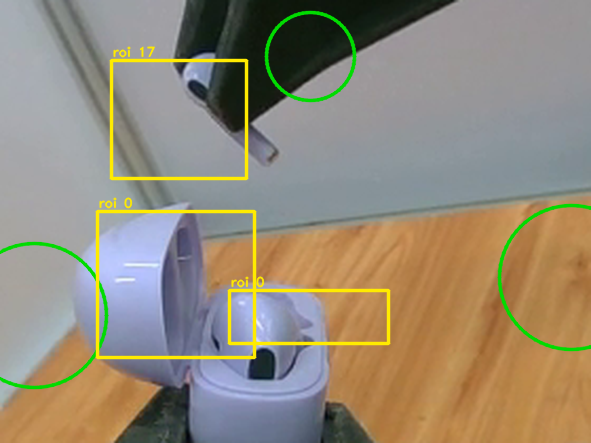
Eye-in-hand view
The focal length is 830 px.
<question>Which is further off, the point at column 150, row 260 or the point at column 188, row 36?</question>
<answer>point at column 188, row 36</answer>
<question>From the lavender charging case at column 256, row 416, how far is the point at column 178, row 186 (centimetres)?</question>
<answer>91.8</answer>
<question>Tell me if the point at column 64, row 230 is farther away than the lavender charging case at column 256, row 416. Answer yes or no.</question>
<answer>yes</answer>
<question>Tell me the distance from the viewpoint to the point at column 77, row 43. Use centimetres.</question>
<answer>93.6</answer>
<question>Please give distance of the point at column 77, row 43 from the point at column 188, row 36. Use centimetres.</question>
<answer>77.1</answer>
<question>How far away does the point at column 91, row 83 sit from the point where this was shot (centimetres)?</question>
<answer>95.3</answer>
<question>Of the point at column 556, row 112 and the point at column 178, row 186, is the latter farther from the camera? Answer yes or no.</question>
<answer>yes</answer>
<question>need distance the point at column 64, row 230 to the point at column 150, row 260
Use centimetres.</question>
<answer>82.0</answer>
